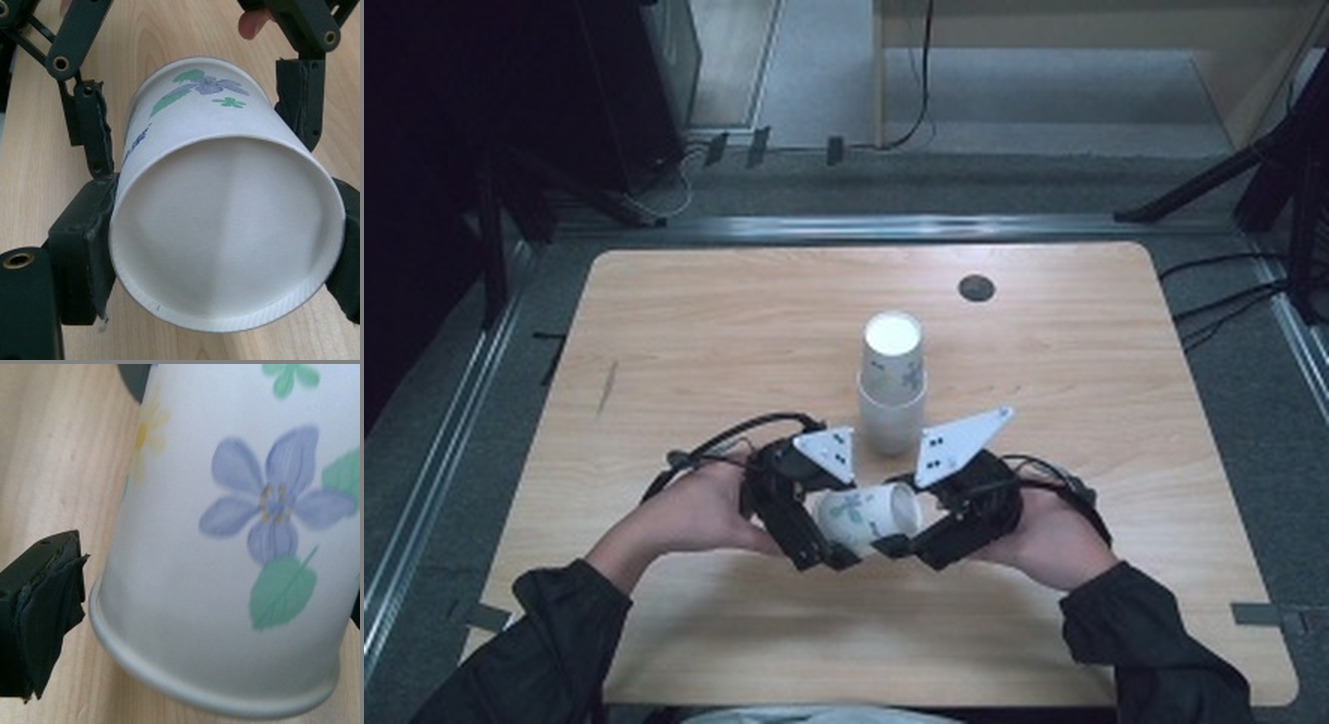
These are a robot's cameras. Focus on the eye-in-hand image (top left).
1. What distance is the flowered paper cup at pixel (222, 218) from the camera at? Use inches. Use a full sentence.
The flowered paper cup at pixel (222, 218) has a depth from the camera of 2.9 in.
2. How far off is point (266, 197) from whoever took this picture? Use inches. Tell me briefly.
The camera is separated from point (266, 197) by 2.8 in.
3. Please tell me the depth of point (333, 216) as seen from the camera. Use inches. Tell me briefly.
Along the camera's viewing axis, point (333, 216) is 2.9 in out.
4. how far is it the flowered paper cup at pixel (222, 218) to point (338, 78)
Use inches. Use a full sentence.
The straight-line distance between the flowered paper cup at pixel (222, 218) and point (338, 78) is 9.1 in.
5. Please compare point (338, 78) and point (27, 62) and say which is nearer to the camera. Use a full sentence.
Between point (338, 78) and point (27, 62), the one closer to the camera is point (338, 78).
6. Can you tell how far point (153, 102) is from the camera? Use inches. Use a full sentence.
From the look of it, point (153, 102) is 3.7 in from the camera.
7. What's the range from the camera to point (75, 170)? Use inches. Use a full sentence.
From the look of it, point (75, 170) is 9.4 in from the camera.
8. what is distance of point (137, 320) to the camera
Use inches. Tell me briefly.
In camera coordinates, point (137, 320) has a depth of 7.1 in.
